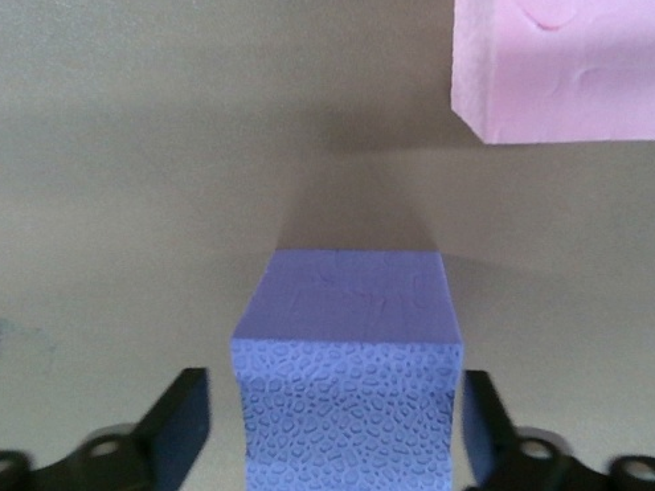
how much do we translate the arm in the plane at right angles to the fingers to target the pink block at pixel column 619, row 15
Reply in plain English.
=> 0.060 meters to the right and 0.106 meters up to line up with the pink block at pixel column 619, row 15.
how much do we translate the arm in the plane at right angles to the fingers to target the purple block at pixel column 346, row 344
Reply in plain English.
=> 0.005 meters to the right and 0.031 meters up to line up with the purple block at pixel column 346, row 344.
